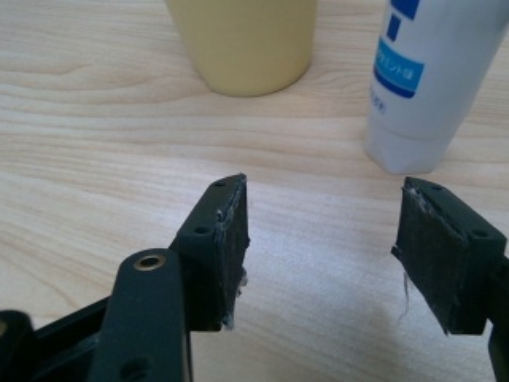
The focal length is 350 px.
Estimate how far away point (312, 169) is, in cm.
16.0
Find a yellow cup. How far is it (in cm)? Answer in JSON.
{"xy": [247, 35], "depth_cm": 15.7}
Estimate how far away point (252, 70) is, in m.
0.174
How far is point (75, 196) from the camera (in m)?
0.158
